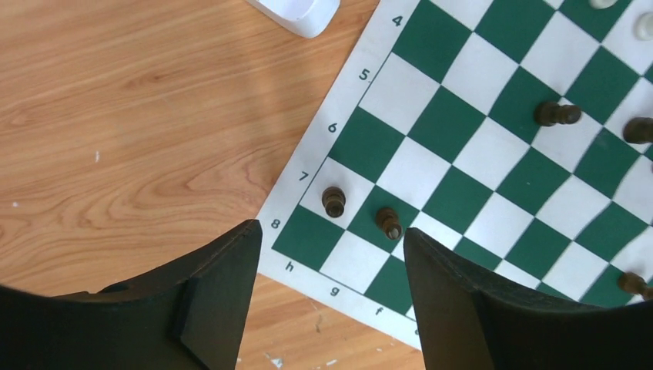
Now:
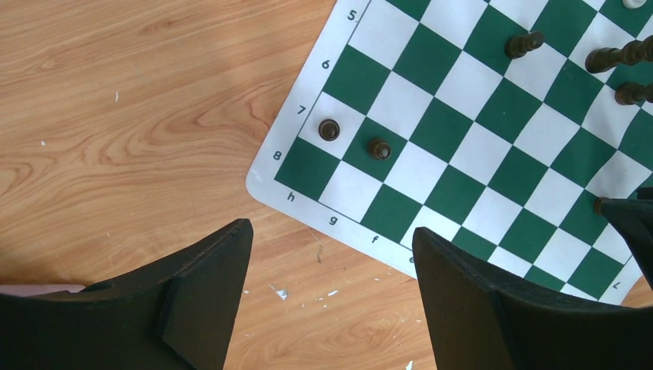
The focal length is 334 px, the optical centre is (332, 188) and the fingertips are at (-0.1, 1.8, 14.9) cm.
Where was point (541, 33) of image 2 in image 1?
[578, 107]
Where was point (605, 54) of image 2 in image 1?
[648, 126]
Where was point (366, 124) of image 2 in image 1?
[375, 193]
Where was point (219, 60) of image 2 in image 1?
[212, 119]
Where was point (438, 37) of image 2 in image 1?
[460, 101]
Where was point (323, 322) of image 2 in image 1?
out of view
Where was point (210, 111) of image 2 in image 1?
[202, 174]
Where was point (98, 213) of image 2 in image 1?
[79, 278]
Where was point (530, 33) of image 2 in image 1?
[564, 101]
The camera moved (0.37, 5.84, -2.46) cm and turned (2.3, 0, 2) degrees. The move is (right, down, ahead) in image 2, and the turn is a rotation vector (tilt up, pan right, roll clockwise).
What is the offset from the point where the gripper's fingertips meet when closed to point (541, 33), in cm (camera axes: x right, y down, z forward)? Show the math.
Match in image 1: (578, 107)
Lens distortion: small
Without the rotation = (578, 107) rotated by (-2.3, 0, -2) degrees = (573, 113)
Parallax in y = 113 − 33 = 80 px
Pixels from centre = 113 − 188 = -75 px
Depth = (focal length × move down − pixels from centre × move ahead) ÷ parallax = (334 × 5.84 − (-75) × (-2.46)) ÷ 80 = (1950.56 − 184.5) ÷ 80 = 1766.06 ÷ 80 = 22.1 cm
Right of the camera ≈ 14.1 cm
Down from the camera ≈ -10.4 cm
Offset = (right, down, depth) − fingertips = (14.1, -10.4, 22.1) − (-0.1, 1.8, 14.9) = (14.2, -12.2, 7.2) cm
If I closed now, would that point be between the fingertips? no
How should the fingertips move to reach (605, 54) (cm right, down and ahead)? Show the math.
Match in image 1: (648, 126)
Lens distortion: small
Without the rotation = (648, 126) rotated by (-2.3, 0, -2) degrees = (644, 129)
Parallax in y = 129 − 54 = 75 px
Pixels from centre = 129 − 188 = -59 px
Depth = (focal length × move down − pixels from centre × move ahead) ÷ parallax = (334 × 5.84 − (-59) × (-2.46)) ÷ 75 = (1950.56 − 145.14) ÷ 75 = 1805.42 ÷ 75 = 24.1 cm
Right of the camera ≈ 20.1 cm
Down from the camera ≈ -9.8 cm
Offset = (right, down, depth) − fingertips = (20.1, -9.8, 24.1) − (-0.1, 1.8, 14.9) = (20.2, -11.6, 9.2) cm
If I closed now, would that point be between the fingertips? no
